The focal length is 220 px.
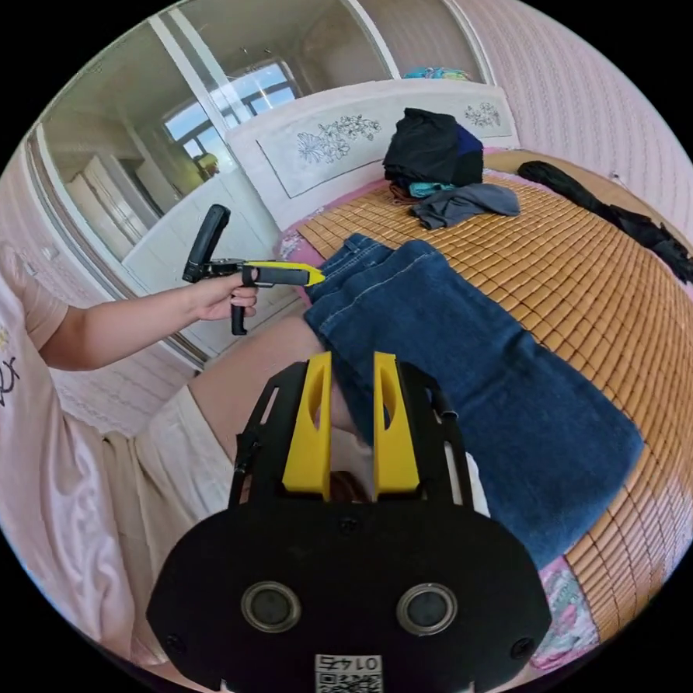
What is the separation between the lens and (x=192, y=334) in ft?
4.705

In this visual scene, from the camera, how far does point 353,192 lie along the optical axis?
42.12 inches

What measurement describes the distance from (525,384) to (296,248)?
0.863 metres

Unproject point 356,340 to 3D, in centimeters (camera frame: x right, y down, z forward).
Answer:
(1.8, -1.0, 37.6)

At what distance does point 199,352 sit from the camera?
1562 millimetres

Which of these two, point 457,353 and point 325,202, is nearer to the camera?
point 457,353

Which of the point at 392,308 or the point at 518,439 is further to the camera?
the point at 392,308

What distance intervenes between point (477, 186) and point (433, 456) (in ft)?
2.515

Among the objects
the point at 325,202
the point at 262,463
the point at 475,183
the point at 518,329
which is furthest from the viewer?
the point at 325,202

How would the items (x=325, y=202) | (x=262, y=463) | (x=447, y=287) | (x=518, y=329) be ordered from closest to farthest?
(x=262, y=463) → (x=518, y=329) → (x=447, y=287) → (x=325, y=202)

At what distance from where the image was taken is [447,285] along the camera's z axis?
0.361m

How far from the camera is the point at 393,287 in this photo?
40.2 centimetres

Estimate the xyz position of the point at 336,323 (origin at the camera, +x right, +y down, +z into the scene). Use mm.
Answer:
(-20, -44, 416)

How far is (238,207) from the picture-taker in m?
1.024

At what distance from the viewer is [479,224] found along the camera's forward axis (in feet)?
1.662

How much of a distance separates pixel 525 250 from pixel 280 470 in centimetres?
62.9

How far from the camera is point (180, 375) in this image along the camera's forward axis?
1.342m

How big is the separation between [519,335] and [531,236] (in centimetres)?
39.3

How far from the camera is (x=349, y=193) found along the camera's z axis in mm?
1091

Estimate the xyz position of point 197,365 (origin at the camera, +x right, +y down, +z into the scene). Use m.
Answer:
(-1.228, 0.146, 1.552)

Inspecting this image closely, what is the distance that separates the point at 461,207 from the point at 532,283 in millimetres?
343

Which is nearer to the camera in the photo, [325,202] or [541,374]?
[541,374]

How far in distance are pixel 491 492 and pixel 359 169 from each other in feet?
4.772
